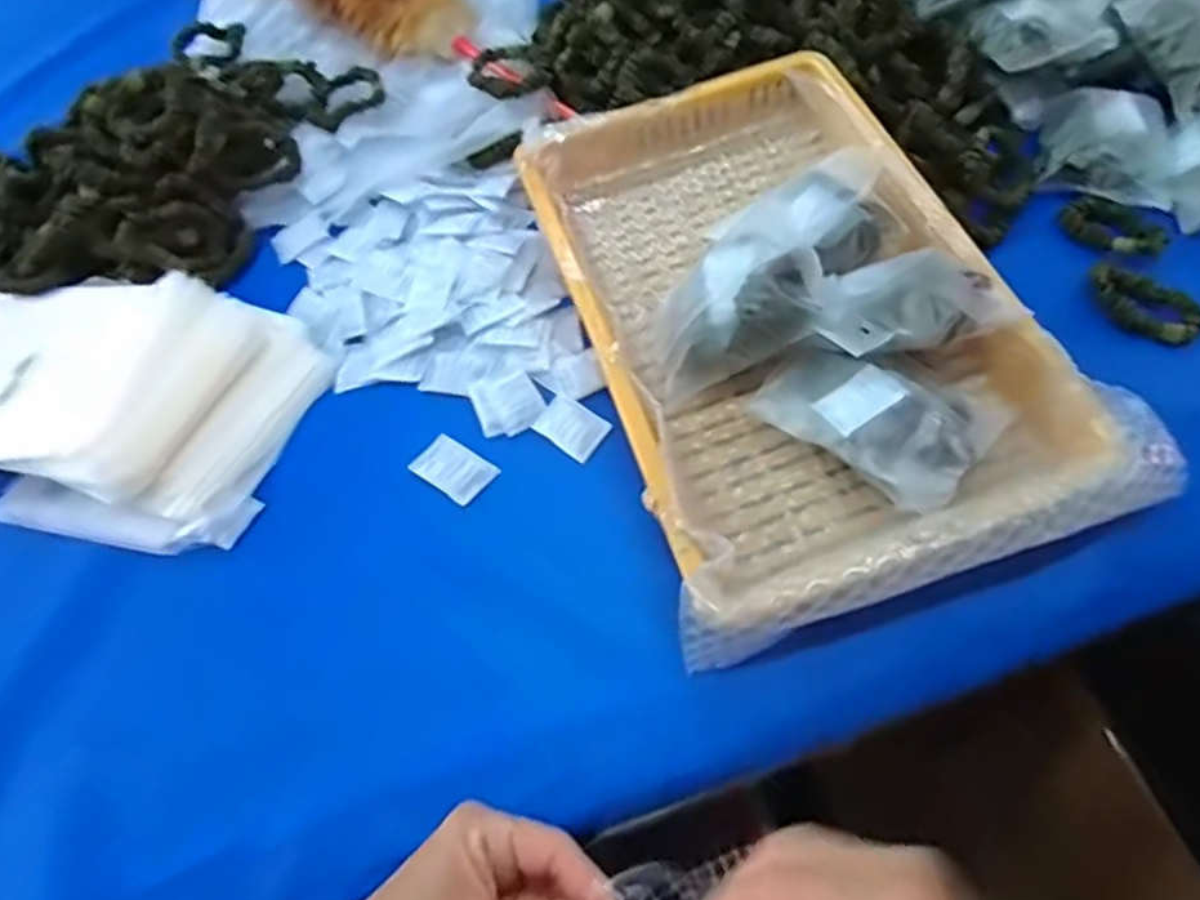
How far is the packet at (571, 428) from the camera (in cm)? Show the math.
Edge pixels: (545, 406), (599, 447)
Real size ≈ 4.5 cm
Size in pixels = √((599 - 545)² + (447 - 406)²) = 68 px
Focal length ≈ 770 px
Depth = focal length × real size / size in pixels = 770 × 4.5 / 68 = 51.0 cm
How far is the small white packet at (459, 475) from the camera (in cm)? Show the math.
Edge pixels: (424, 449), (483, 490)
Real size ≈ 4.7 cm
Size in pixels = √((483 - 424)² + (490 - 449)²) = 72 px
Depth = focal length × real size / size in pixels = 770 × 4.7 / 72 = 50.3 cm
